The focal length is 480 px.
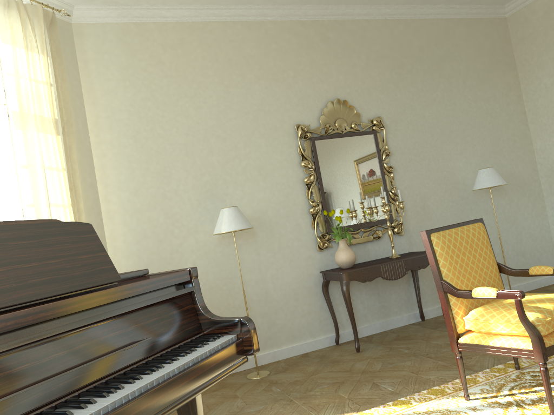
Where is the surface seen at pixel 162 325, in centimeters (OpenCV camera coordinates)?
(-46, 47, 191)

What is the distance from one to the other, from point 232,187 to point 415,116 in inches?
94.3

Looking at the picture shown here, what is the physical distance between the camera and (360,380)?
3.72 meters

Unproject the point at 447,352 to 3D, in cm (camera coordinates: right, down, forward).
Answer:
(144, 122, 405)

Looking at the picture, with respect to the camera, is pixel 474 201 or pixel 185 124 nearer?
pixel 185 124

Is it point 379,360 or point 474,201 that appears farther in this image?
point 474,201

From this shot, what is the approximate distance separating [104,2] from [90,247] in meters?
3.41

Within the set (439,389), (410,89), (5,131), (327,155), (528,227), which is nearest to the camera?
(439,389)

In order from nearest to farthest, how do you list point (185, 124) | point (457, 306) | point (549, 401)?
point (549, 401)
point (457, 306)
point (185, 124)

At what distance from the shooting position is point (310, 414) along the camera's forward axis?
3.24m

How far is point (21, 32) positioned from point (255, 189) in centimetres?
241

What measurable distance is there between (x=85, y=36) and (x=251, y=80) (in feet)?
5.33

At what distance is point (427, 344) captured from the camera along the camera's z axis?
438 cm

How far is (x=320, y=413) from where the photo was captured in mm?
3213

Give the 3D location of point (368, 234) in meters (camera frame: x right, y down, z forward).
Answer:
(1.00, 0.29, 5.21)

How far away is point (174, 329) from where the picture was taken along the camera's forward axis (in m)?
1.96

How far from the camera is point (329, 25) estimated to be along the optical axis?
5373mm

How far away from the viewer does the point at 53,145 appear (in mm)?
3770

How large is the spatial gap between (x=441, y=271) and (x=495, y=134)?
3651 mm

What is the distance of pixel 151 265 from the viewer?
4448 mm

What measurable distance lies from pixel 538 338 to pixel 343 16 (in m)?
4.10

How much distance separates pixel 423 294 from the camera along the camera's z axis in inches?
213

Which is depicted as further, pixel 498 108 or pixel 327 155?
pixel 498 108
